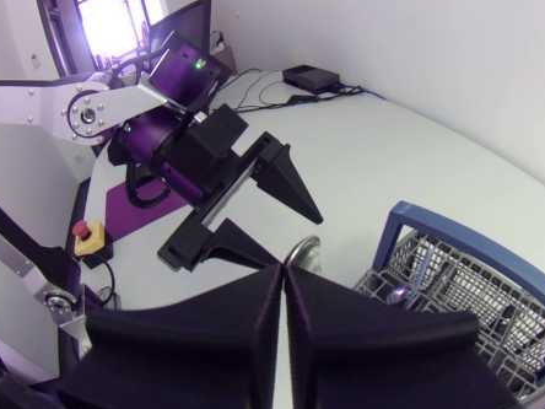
- camera to the spot at (319,68) longer than camera to the spot at (208,44)?
- yep
- What's the z-distance of the spot at (270,187) from the camera, in centimetres?
- 27.5 centimetres
- The spot at (260,57) is how far from the camera, in centimetres?
- 154.1 centimetres
- How far into the scene is the spot at (511,232), counting from the camera, in centimetres?
- 36.4 centimetres
- depth of the spot at (212,322)
In centimetres, please.
- 4.6 centimetres
- Give the depth of the spot at (114,332) relative to the camera. In centimetres, please.
- 3.7 centimetres
- Tell me the distance between the spot at (208,44) and the spot at (270,187). In centimetres, please.
- 65.8 centimetres
